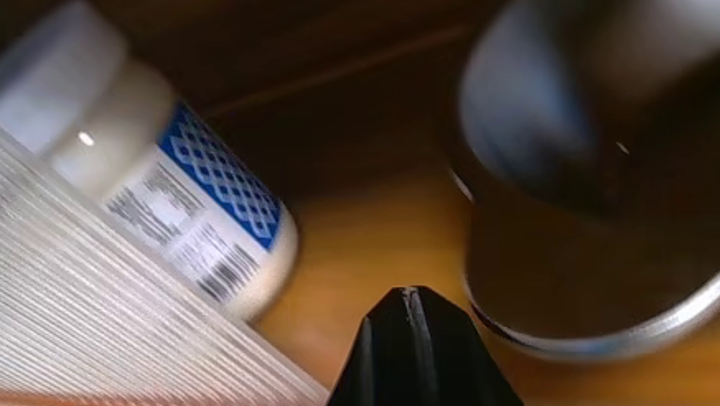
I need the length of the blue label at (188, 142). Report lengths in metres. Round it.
0.05 metres
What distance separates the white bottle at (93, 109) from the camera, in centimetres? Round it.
16 centimetres
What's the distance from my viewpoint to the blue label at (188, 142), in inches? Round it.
7 inches
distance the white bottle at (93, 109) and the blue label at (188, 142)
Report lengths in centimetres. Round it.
3 centimetres
